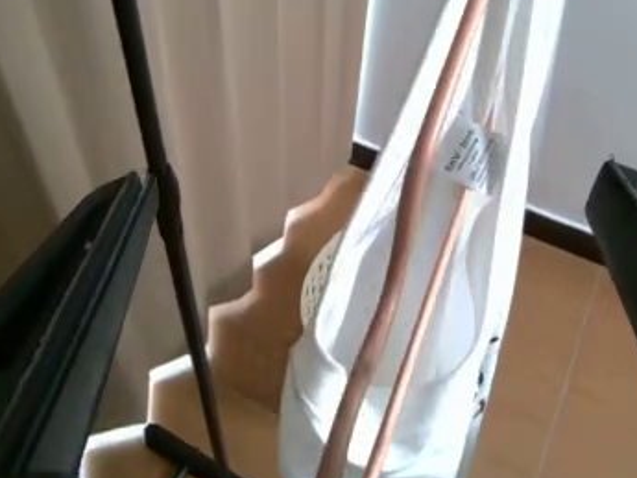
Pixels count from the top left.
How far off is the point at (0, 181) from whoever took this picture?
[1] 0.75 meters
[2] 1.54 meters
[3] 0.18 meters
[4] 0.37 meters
1

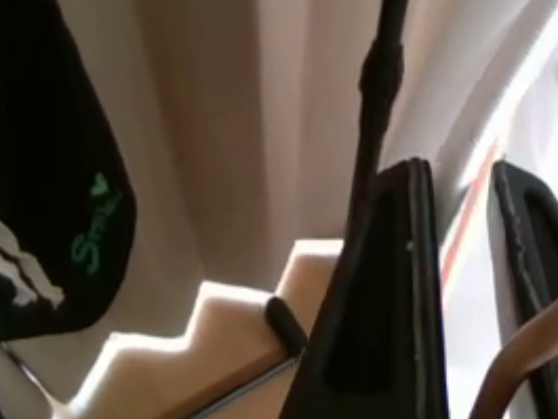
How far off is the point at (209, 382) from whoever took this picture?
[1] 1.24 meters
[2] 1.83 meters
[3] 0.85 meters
1

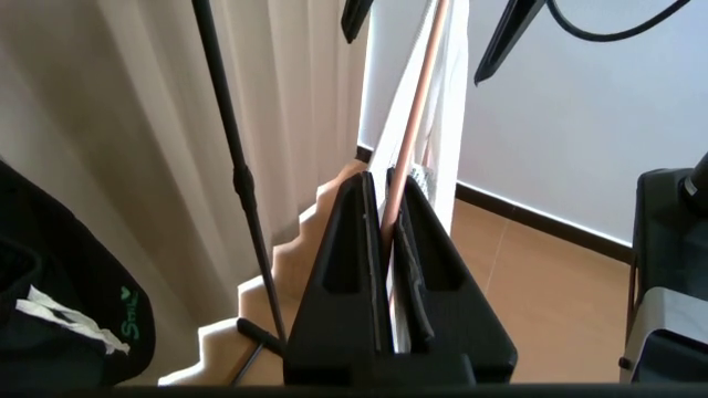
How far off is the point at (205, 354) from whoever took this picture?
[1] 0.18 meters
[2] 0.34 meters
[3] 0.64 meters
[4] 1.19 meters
4

